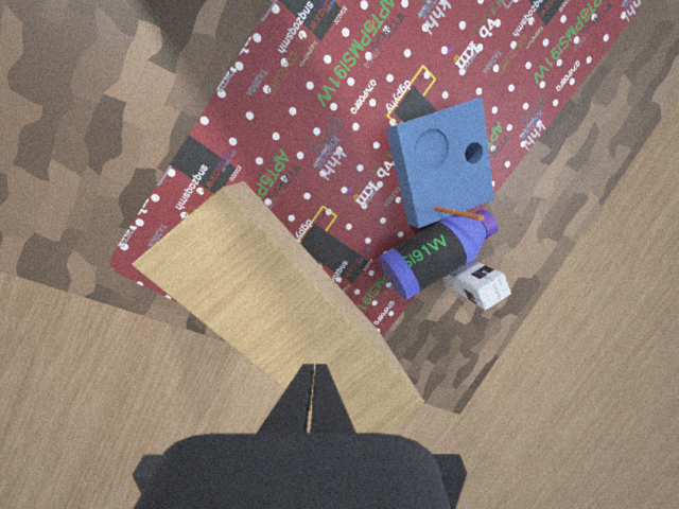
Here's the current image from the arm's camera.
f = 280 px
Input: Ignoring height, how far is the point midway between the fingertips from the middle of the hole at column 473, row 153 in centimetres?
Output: About 20.9 centimeters
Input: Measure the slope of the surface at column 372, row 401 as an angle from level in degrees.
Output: About 0 deg
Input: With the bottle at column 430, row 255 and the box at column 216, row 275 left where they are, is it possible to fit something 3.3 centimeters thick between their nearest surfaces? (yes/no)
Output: Yes
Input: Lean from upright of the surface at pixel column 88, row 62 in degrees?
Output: About 90 deg
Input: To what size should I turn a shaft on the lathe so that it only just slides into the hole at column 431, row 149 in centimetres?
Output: About 3.6 centimeters
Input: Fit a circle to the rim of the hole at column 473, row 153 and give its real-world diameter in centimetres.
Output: About 2.0 centimeters
